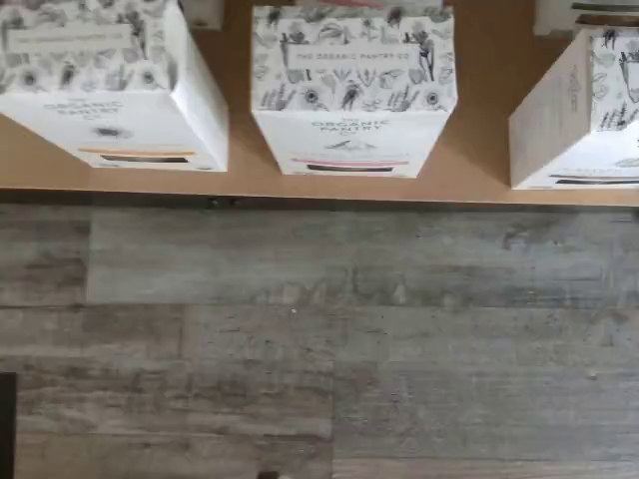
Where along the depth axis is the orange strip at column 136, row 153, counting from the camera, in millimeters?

480 millimeters.

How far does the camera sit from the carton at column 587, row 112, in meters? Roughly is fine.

0.35 meters.

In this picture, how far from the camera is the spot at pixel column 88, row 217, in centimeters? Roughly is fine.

61 centimeters.

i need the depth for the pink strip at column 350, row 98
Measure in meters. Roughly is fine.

0.36 meters.

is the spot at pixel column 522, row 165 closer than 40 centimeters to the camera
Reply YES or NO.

NO.

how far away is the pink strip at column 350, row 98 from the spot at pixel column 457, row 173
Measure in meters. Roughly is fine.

0.21 meters.

